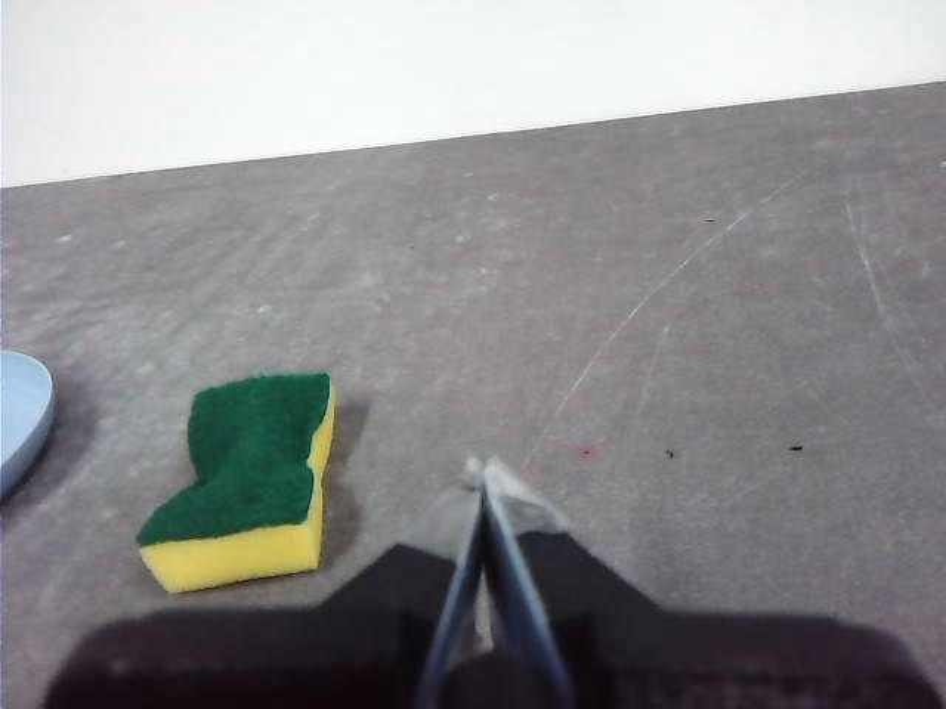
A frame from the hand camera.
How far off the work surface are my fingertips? roughly 12.3 cm
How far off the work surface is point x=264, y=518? roughly 3.1 cm
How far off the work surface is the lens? roughly 21.5 cm
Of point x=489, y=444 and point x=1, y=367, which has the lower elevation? point x=489, y=444
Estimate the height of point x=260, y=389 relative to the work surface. roughly 3.8 cm
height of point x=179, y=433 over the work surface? roughly 0.0 cm
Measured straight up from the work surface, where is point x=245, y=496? roughly 3.3 cm
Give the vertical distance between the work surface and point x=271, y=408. roughly 3.5 cm
